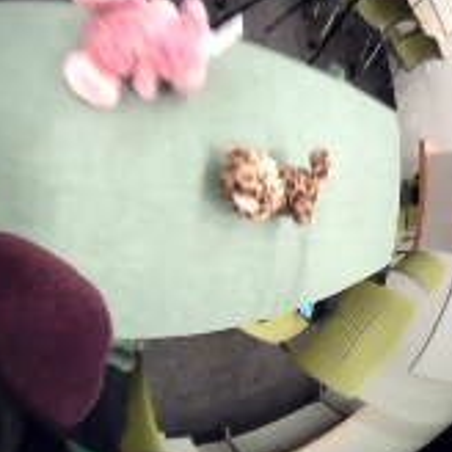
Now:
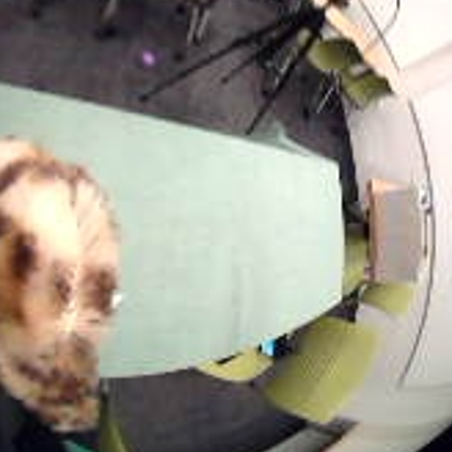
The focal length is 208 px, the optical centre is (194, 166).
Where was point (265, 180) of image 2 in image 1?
[335, 116]
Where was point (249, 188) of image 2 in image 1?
[320, 122]
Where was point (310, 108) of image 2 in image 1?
[356, 65]
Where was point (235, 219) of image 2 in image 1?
[307, 152]
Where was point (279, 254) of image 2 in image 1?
[345, 199]
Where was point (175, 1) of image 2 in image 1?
out of view
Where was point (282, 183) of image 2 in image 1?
[349, 122]
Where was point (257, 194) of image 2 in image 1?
[328, 129]
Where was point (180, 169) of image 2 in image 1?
[252, 90]
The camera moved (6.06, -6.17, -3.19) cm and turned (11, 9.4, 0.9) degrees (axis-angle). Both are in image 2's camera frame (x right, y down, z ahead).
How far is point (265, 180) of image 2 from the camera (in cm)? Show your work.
Match in image 1: (335, 116)
Lens distortion: too large to triangulate
Estimated depth: about 45.7 cm
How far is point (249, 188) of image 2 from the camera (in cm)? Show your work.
Match in image 1: (320, 122)
Lens distortion: too large to triangulate
Estimated depth: about 42.7 cm
